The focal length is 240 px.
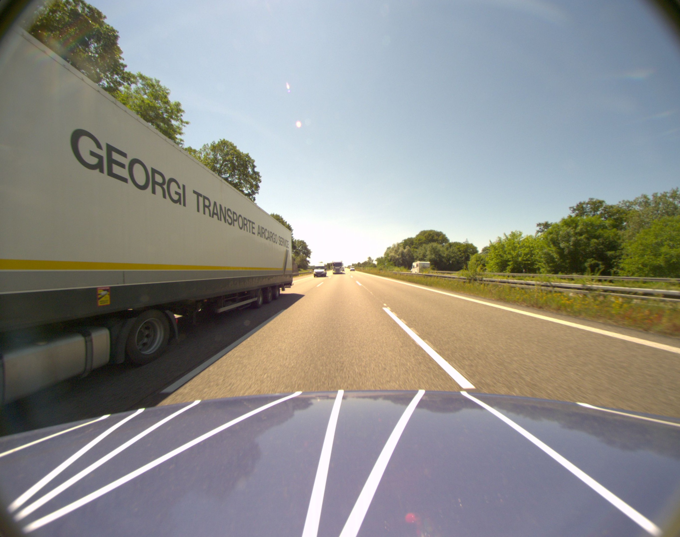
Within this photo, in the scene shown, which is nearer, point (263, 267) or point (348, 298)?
point (263, 267)

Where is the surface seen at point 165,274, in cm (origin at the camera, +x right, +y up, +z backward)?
(-324, -7, -439)

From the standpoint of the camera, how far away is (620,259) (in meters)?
27.9

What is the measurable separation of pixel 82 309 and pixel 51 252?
0.74m

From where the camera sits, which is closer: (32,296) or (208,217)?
(32,296)

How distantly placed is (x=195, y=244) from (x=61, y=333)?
9.50 ft

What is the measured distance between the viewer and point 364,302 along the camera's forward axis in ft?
37.1

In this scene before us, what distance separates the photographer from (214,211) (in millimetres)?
6147

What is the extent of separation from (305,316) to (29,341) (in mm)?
6279

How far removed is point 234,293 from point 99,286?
3.96 metres

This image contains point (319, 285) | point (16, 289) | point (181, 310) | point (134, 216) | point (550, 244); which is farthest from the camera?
point (550, 244)

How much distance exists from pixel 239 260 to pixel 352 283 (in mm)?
17439

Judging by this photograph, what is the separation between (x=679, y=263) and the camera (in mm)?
22897

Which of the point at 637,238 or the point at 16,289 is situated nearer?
the point at 16,289

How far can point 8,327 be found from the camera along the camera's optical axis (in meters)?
2.32

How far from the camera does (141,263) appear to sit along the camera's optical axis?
3879mm

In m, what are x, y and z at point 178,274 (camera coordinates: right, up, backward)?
(-3.23, -0.06, -4.74)

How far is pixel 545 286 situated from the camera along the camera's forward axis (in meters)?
9.26

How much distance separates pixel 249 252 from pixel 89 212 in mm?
5247

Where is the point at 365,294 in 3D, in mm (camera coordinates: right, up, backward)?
(1452, -1379, -14357)

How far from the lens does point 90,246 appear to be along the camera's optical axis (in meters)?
3.09

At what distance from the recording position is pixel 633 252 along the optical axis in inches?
1002

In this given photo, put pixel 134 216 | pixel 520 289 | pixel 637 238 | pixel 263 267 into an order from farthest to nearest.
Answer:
pixel 637 238, pixel 520 289, pixel 263 267, pixel 134 216
